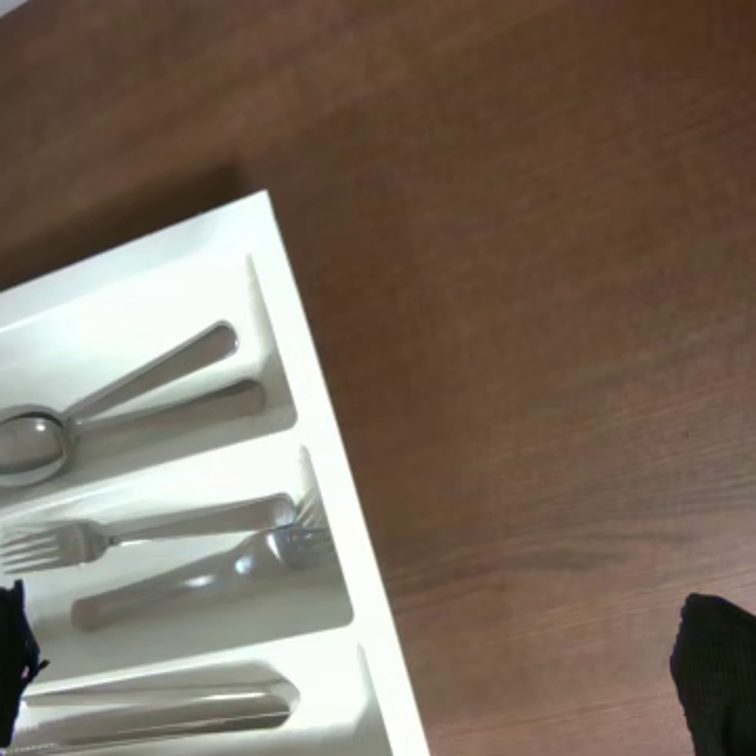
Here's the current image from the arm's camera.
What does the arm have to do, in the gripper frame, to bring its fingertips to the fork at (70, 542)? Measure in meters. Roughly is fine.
Shift 0.17 m left, 0.20 m down and 0.27 m forward.
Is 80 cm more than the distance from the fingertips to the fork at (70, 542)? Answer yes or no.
Yes.
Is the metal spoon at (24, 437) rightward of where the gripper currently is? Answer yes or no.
No.
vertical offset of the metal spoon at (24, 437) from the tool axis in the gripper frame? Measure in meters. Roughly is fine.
The gripper should go 0.13 m down.
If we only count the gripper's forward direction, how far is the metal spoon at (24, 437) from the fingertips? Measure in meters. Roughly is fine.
Around 0.29 m forward.
